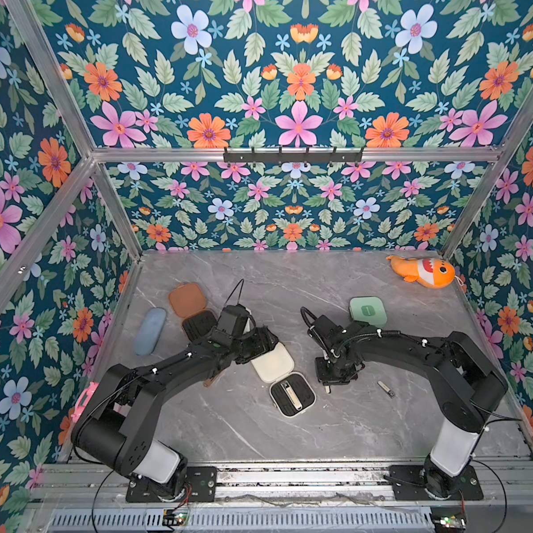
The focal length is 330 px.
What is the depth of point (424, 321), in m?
1.046
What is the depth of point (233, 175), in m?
1.021
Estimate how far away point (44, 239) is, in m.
0.745
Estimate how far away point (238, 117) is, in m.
0.881
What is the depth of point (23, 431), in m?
0.733
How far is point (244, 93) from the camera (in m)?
0.829
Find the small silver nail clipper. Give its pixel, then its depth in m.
(388, 391), 0.887 m
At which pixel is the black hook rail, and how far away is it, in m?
(334, 157), 0.936 m
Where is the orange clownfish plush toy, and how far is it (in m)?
(430, 272), 1.060 m
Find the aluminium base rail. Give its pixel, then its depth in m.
(352, 486), 0.761 m
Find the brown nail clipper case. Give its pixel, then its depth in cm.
(188, 299), 107.1 cm
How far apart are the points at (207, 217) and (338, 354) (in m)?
0.706
